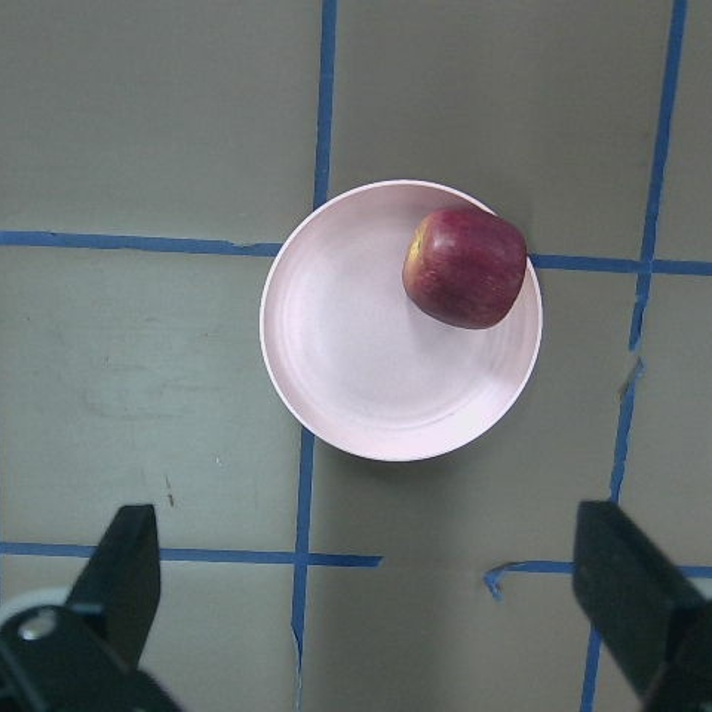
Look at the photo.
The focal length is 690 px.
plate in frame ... yes
